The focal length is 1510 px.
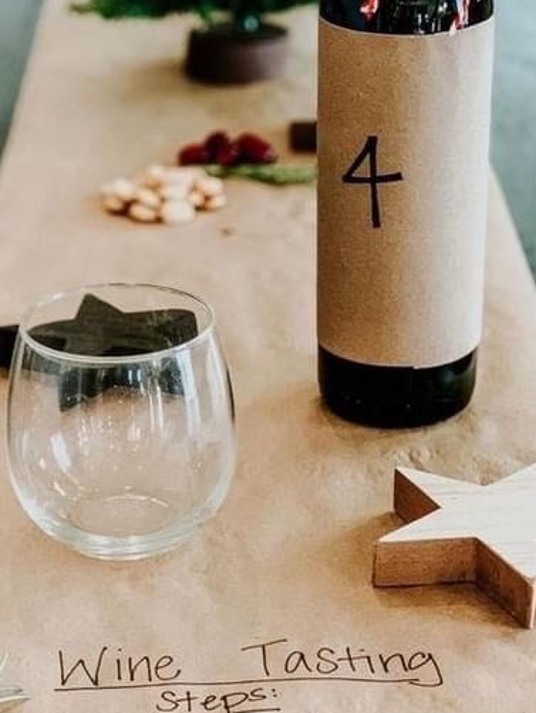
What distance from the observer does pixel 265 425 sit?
2.91 feet

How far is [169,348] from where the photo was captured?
75 cm

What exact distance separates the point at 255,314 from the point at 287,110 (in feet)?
1.40

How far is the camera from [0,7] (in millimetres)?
1747

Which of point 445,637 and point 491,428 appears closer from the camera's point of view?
point 445,637

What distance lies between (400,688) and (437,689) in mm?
16

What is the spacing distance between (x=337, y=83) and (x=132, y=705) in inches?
13.5

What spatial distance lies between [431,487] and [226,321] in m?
0.29

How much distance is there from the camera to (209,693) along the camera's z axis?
656mm

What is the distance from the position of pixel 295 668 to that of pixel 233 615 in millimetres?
50

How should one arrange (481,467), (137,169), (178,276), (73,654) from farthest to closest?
(137,169) → (178,276) → (481,467) → (73,654)

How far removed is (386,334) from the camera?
83cm

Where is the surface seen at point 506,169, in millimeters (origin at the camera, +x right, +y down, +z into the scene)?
(199, -156, 1287)

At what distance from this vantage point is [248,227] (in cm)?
116

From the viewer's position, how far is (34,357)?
28.3 inches

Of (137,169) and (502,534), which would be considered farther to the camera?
(137,169)

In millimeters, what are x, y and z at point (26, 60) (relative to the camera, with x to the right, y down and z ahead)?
(-251, -306, 1580)

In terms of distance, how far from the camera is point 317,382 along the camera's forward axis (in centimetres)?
93

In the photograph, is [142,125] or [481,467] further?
[142,125]

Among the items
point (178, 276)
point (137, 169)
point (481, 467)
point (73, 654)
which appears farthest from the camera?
point (137, 169)

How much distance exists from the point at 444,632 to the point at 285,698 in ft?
0.30

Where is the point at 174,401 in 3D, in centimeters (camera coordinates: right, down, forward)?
(-4, 2, 72)

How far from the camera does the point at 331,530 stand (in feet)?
2.57
